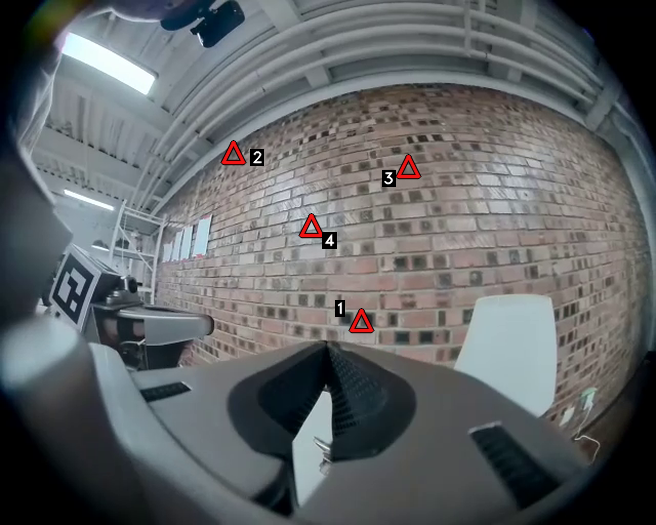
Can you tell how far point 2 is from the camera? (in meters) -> 0.980 m.
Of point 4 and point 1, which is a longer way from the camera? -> Point 4.
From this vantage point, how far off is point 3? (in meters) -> 0.500 m.
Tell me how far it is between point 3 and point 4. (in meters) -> 0.446 m.
